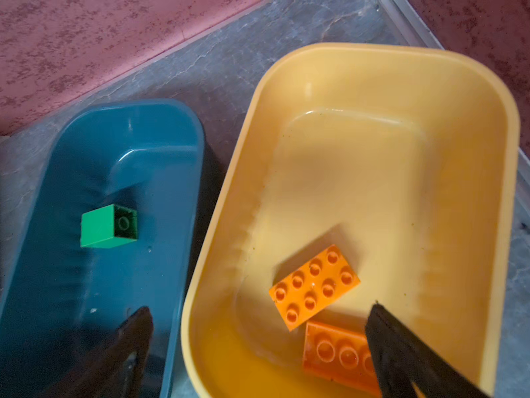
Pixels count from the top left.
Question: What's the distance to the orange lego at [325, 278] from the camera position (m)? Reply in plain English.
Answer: From the lens, the orange lego at [325, 278] is about 0.169 m away.

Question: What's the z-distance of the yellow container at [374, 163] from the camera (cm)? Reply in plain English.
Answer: The range from the camera to the yellow container at [374, 163] is 19.9 cm.

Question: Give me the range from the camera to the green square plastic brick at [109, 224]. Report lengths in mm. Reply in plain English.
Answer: Along the camera's viewing axis, the green square plastic brick at [109, 224] is 214 mm out.

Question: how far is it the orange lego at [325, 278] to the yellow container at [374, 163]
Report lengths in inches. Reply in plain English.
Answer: Taking depth into account, the orange lego at [325, 278] and the yellow container at [374, 163] are 4.1 in apart.

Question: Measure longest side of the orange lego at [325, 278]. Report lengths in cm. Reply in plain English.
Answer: End to end, the orange lego at [325, 278] spans about 6.2 cm.

